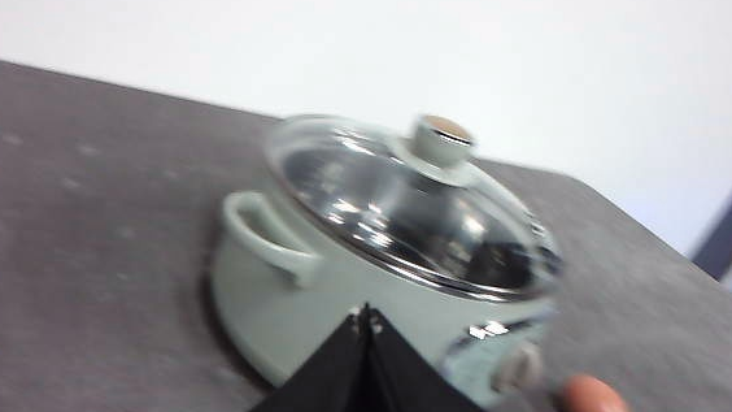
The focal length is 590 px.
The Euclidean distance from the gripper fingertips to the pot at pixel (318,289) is 21.7 cm.
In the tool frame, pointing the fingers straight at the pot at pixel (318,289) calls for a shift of 2.7 cm left and 9.4 cm down.
